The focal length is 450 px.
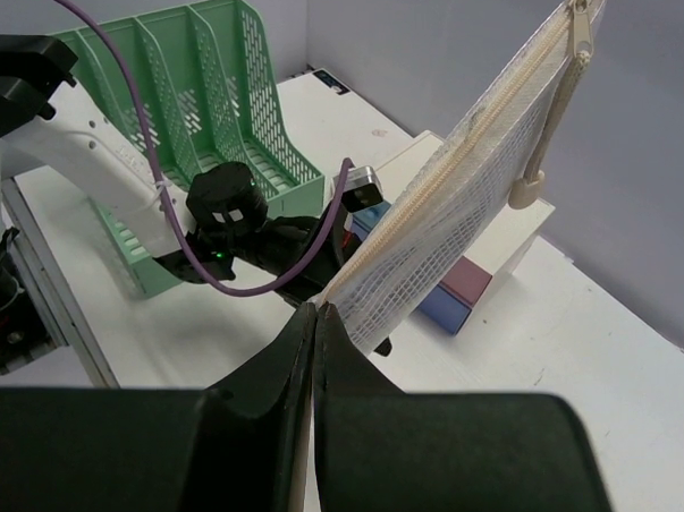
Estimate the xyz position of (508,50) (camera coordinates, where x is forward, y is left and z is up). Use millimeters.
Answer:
(708, -265, 327)

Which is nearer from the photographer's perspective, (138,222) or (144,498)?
(144,498)

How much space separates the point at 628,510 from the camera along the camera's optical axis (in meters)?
0.534

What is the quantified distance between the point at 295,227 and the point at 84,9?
0.603 meters

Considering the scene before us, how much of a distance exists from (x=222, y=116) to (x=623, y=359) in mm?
741

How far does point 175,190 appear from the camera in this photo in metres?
0.455

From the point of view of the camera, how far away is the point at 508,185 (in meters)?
0.179

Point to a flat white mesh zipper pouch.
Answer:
(465,208)

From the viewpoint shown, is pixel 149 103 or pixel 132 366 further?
pixel 149 103

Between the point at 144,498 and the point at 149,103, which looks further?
the point at 149,103

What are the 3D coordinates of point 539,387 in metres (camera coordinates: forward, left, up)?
(0.624, -0.279, -0.187)

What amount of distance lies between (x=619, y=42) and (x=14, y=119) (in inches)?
27.07

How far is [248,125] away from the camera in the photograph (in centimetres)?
86.7

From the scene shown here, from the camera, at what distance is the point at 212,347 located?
0.622m

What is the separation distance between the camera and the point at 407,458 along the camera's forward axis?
0.101 feet

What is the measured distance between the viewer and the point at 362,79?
1007 mm

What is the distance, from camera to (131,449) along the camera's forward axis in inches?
1.21

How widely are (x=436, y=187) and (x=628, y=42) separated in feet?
2.011
